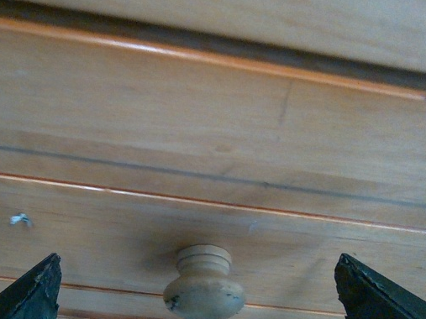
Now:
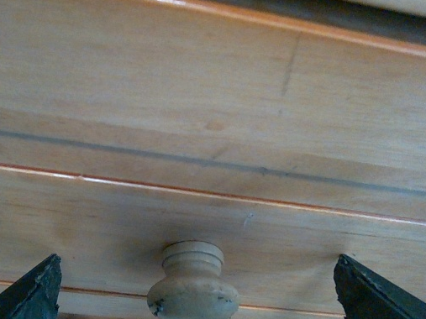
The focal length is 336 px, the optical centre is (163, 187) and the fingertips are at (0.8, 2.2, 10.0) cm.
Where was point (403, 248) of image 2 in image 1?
[393, 251]
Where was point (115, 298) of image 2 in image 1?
[132, 296]
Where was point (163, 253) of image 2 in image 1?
[177, 255]
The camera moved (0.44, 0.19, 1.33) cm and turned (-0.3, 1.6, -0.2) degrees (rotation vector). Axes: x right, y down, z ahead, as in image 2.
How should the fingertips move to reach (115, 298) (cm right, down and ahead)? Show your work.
In image 1: (132, 296)
Lens distortion: small
Corrected for the turn = (132, 296) rotated by (0.3, -1.6, 0.2) degrees = (122, 294)
Parallax in x = 122 − 115 = 7 px, too small to triangulate
Depth by eye ≈ 13.3 cm
Right of the camera = (x − centre x) × depth ÷ focal length = (115 − 163) × 13.3 ÷ 336 = -1.9 cm
Down from the camera = (y − centre y) × depth ÷ focal length = (298 − 187) × 13.3 ÷ 336 = 4.4 cm
Offset = (right, down, depth) − fingertips = (-1.9, 4.4, 13.3) − (0.8, 2.2, 10.0) = (-2.7, 2.2, 3.3) cm
Would closing now pinch that exact spot? no
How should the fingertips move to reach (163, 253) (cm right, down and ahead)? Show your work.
In image 1: (177, 255)
Lens distortion: small
Corrected for the turn = (177, 255) rotated by (0.3, -1.6, 0.2) degrees = (167, 253)
Parallax in x = 167 − 163 = 4 px, too small to triangulate
Depth by eye ≈ 9.8 cm
Right of the camera = (x − centre x) × depth ÷ focal length = (163 − 163) × 9.8 ÷ 336 = 0.0 cm
Down from the camera = (y − centre y) × depth ÷ focal length = (253 − 187) × 9.8 ÷ 336 = 1.9 cm
Offset = (right, down, depth) − fingertips = (0.0, 1.9, 9.8) − (0.8, 2.2, 10.0) = (-0.8, -0.3, -0.2) cm
Would closing now pinch that exact spot? yes
